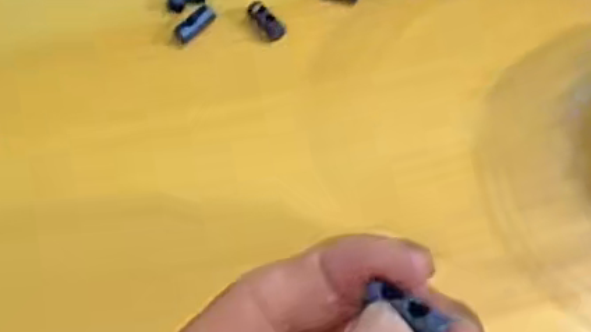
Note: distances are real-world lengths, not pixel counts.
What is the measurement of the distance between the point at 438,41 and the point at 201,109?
0.338 feet

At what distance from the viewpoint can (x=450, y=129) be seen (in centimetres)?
30.5

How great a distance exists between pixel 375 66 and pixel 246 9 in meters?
0.06

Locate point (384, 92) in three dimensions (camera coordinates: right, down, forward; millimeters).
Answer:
(36, -30, 313)

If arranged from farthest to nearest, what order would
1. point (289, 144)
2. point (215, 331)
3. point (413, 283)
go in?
point (289, 144)
point (215, 331)
point (413, 283)

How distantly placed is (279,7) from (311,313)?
18.0 centimetres

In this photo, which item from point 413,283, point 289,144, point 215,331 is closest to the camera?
point 413,283

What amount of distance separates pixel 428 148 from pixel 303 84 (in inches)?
2.24

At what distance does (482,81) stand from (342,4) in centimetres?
6.8

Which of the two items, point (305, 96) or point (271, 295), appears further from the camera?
point (305, 96)

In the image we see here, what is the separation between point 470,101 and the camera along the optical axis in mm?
312

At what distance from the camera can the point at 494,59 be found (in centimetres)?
32.0

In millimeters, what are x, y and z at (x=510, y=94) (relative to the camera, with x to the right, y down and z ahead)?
(87, -29, 312)

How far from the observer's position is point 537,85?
0.31 metres

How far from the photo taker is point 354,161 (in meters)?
0.30

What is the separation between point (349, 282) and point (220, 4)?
0.19 meters

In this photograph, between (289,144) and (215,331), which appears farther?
(289,144)

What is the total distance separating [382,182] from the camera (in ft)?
0.95

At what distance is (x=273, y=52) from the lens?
0.32 m

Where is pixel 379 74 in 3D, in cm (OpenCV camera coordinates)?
(3.5, -3.7, 31.7)

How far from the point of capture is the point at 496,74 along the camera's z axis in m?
0.32

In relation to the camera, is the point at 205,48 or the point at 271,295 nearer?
the point at 271,295

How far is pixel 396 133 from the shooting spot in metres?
0.30
